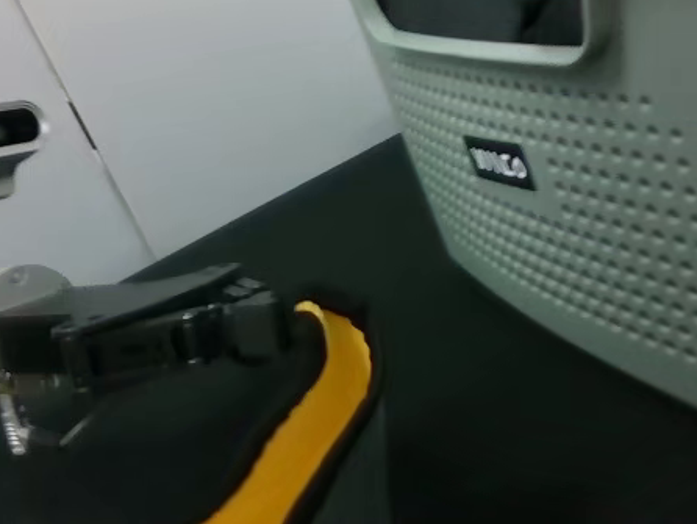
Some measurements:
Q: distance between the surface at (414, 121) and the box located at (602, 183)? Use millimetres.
About 173 mm
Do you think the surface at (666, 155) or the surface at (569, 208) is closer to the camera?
The surface at (666, 155)
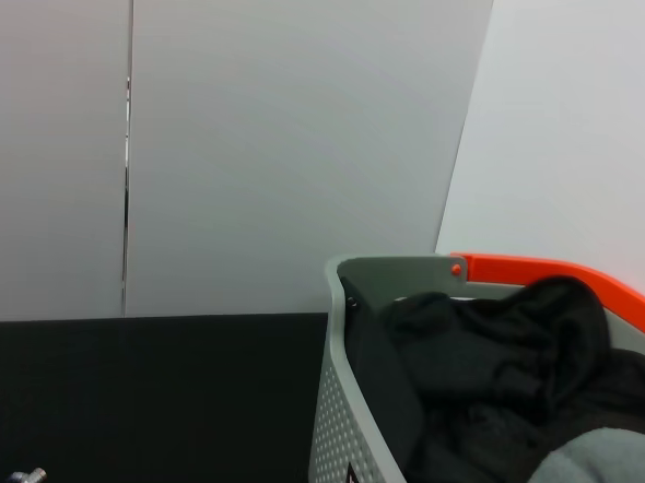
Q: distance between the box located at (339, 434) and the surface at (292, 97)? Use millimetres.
About 410 mm
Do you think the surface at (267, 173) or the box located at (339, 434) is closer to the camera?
The box located at (339, 434)
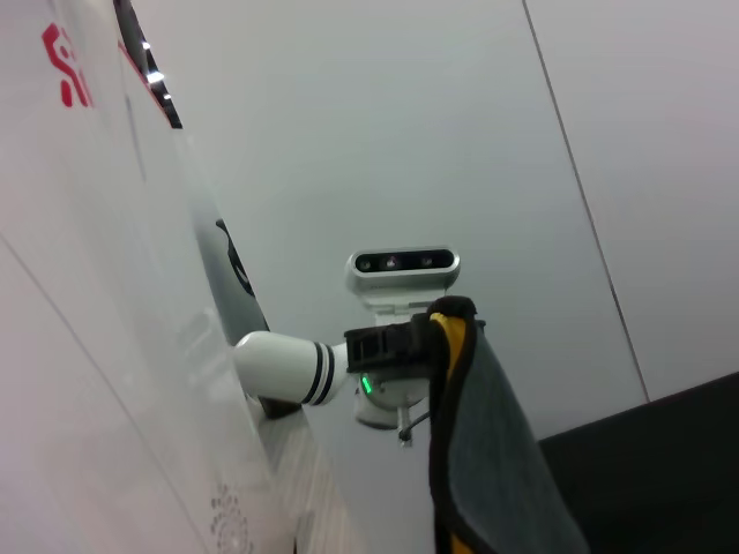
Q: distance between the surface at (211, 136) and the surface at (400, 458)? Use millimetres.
About 451 mm
